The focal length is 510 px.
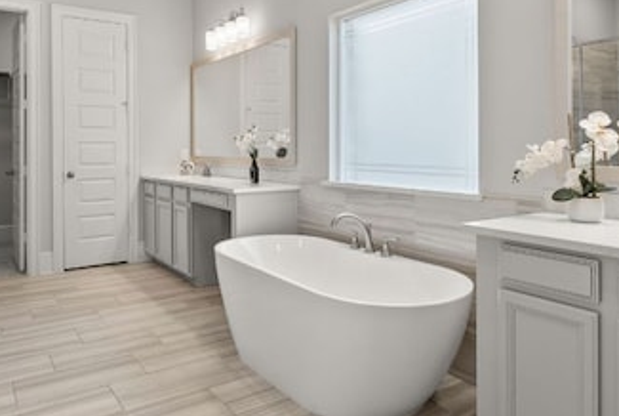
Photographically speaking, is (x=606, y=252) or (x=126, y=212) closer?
(x=606, y=252)

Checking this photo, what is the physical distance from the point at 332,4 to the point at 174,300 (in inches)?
91.3

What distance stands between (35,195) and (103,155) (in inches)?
26.1

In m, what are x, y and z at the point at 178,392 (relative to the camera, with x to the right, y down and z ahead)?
(-0.61, 0.82, 2.41)

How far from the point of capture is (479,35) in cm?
238

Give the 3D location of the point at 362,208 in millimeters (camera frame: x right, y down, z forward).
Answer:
(304, -9, 3082)

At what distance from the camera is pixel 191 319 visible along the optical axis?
3.35m

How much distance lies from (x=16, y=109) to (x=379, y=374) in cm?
402

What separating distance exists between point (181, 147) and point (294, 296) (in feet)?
10.5

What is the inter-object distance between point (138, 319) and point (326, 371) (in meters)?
1.65

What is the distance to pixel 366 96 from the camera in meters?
3.12

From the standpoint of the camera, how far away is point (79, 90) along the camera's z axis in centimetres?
435

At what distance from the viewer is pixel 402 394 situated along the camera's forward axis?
214cm

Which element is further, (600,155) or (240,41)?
(240,41)

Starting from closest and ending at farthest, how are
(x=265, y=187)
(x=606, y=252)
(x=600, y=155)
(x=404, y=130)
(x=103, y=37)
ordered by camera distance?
1. (x=606, y=252)
2. (x=600, y=155)
3. (x=404, y=130)
4. (x=265, y=187)
5. (x=103, y=37)

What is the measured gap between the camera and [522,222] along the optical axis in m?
1.91

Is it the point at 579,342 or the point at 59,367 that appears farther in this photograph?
the point at 59,367

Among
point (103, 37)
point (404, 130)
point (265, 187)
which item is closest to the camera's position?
point (404, 130)

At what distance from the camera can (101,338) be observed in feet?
9.88

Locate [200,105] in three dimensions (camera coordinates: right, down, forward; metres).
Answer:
(-1.07, -1.01, 4.86)

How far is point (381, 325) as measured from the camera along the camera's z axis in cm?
200

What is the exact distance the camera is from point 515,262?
5.80 feet

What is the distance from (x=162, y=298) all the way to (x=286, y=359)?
5.64 feet
